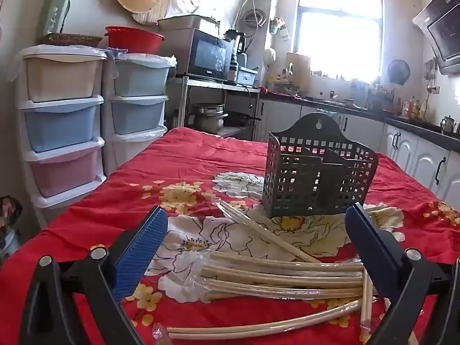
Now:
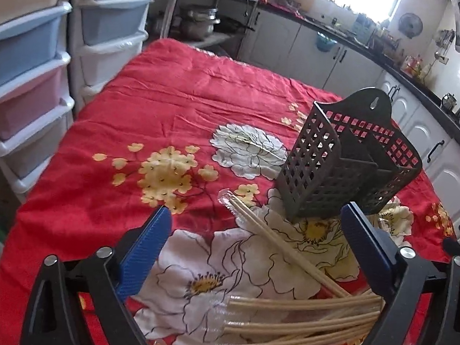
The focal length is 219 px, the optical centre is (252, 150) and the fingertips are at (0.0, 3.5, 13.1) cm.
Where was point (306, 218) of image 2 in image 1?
[283, 216]
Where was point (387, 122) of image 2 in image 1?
[339, 137]
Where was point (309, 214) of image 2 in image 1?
[286, 213]
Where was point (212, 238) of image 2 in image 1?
[204, 219]
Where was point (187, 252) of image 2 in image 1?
[185, 225]
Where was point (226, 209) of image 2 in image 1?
[218, 210]
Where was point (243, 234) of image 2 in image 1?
[228, 220]
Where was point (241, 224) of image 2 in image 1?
[228, 217]
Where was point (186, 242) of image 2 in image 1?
[186, 219]
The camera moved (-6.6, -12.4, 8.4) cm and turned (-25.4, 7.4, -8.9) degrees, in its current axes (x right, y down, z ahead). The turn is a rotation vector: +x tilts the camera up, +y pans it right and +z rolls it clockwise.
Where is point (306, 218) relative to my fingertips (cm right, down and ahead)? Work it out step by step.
Same point in image 1: (283, 216)
Lens distortion: small
With the camera's turn undone = (283, 216) rotated by (25.4, -7.4, 8.9) degrees = (251, 119)
Shift in y = 119 - 218 = -99 px
Pixels from centre = 119 - 150 = -31 px
Depth = (focal length * move down - pixels from centre * move ahead) / shift = (219 * (-12.4) - (-31) * 8.4) / (-99) = (-2715.6 - (-260.4)) / (-99) = -2455.2 / (-99) = 24.8 cm
Right of the camera ≈ 6.4 cm
Down from the camera ≈ 8.1 cm
Offset = (right, down, depth) - fingertips = (6.4, 8.1, 24.8) - (0.0, 3.5, 13.1) = (6.4, 4.6, 11.7) cm
Between the fingers? no
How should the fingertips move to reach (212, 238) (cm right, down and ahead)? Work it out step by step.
Same point in image 1: (204, 219)
Lens distortion: small
With the camera's turn undone = (204, 219) rotated by (25.4, -7.4, 8.9) degrees = (172, 110)
Shift in y = 110 - 238 = -128 px
Pixels from centre = 110 - 150 = -40 px
Depth = (focal length * move down - pixels from centre * move ahead) / shift = (219 * (-12.4) - (-40) * 8.4) / (-128) = (-2715.6 - (-336)) / (-128) = -2379.6 / (-128) = 18.6 cm
Right of the camera ≈ -3.7 cm
Down from the camera ≈ 8.1 cm
Offset = (right, down, depth) - fingertips = (-3.7, 8.1, 18.6) - (0.0, 3.5, 13.1) = (-3.7, 4.6, 5.5) cm
Between the fingers? no
